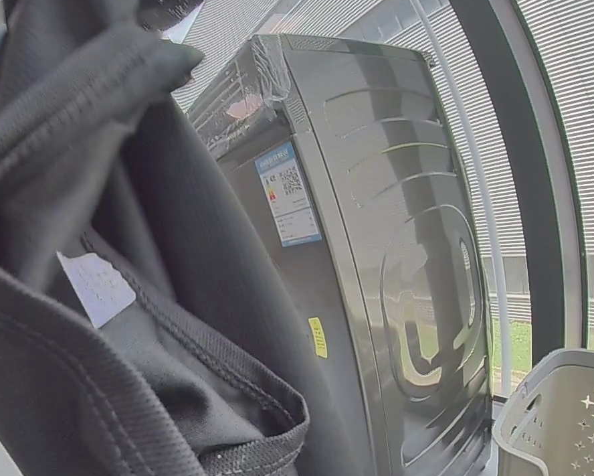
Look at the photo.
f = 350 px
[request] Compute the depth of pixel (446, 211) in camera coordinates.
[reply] approx. 56.7 cm
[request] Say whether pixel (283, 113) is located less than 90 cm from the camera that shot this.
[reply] yep
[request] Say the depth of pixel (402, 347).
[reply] approx. 46.8 cm
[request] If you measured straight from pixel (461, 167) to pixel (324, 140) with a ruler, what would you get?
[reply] approx. 32.5 cm
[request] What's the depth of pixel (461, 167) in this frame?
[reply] approx. 61.7 cm
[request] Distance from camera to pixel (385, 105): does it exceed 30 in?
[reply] nope
